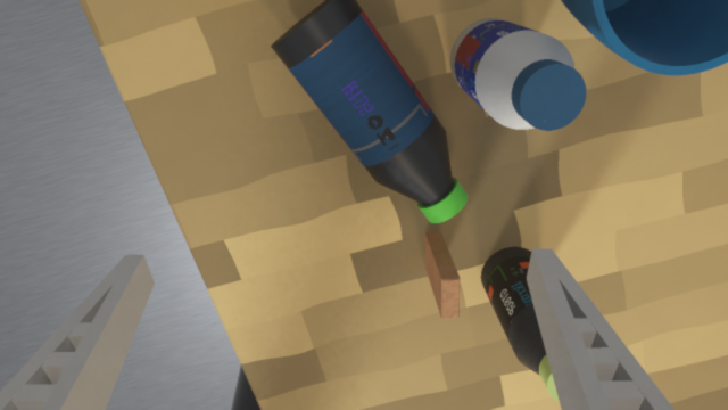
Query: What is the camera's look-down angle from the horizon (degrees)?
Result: 66
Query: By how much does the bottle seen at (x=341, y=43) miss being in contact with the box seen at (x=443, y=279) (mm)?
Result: 22
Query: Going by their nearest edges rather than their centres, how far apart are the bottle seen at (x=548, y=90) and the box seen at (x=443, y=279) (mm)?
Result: 98
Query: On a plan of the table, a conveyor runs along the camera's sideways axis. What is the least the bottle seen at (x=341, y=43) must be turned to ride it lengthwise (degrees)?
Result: 54
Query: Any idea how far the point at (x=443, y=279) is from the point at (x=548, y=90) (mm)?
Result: 137
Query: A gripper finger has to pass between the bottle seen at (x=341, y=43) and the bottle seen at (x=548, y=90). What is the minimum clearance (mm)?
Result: 22
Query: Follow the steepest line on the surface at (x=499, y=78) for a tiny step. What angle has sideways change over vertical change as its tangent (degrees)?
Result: 27
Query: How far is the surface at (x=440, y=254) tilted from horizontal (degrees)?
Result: 90
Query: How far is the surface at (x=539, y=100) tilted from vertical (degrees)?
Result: 90
